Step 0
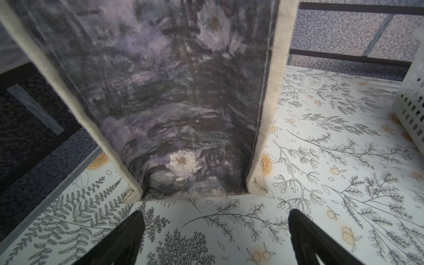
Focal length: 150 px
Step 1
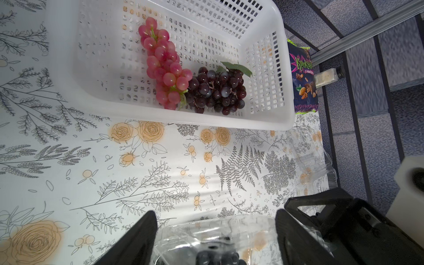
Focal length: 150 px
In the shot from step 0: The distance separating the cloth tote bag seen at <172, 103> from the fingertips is 9.0 centimetres.
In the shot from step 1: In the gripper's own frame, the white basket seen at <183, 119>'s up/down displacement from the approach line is 2.4 centimetres up.
